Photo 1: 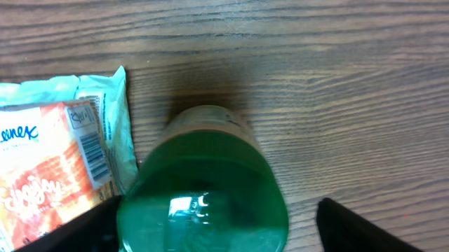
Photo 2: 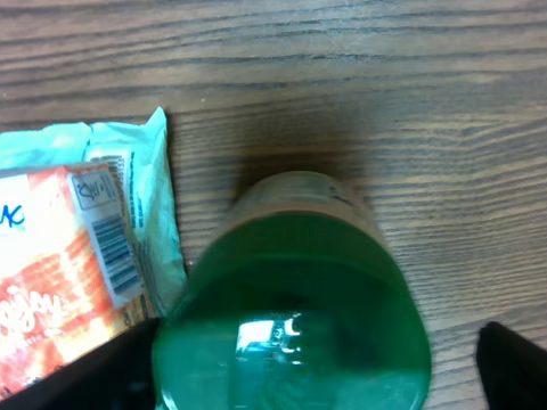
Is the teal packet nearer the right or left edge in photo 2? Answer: left
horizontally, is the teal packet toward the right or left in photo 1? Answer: left
